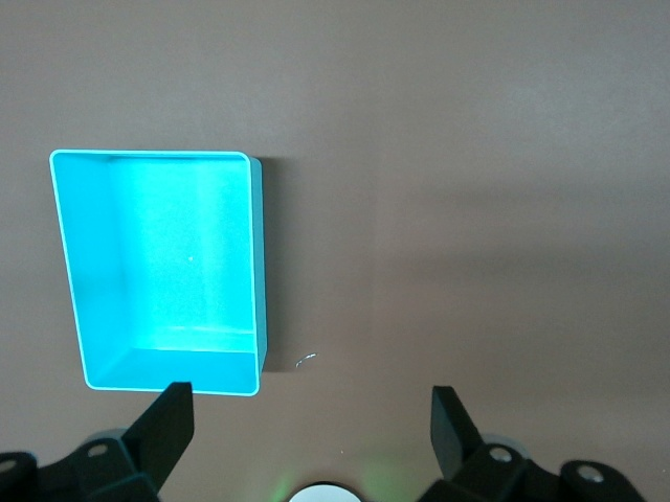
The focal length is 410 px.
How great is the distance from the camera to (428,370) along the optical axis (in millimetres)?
642

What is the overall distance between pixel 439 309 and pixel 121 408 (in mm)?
549

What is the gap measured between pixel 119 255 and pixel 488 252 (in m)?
0.551

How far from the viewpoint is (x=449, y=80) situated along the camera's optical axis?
53.2 cm

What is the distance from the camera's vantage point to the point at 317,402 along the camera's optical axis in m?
0.663

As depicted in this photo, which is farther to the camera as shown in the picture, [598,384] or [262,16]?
[598,384]

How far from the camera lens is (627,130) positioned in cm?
54.2

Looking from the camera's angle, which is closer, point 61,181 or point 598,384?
point 61,181

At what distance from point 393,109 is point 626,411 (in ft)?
1.991

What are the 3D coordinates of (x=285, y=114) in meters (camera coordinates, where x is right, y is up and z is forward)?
(-0.072, 0.192, 0.550)

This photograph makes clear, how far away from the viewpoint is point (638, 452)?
0.670 metres

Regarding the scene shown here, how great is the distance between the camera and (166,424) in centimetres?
12.8

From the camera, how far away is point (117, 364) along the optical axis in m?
0.610

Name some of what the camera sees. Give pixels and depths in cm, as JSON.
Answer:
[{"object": "bin", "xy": [68, 263], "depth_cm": 52.2}]

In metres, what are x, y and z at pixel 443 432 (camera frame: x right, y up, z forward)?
(0.035, -0.059, 0.133)

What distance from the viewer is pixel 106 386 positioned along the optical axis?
1.844ft

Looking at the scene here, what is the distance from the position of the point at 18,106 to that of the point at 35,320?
1.063 feet

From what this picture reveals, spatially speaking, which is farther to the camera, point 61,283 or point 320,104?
point 61,283
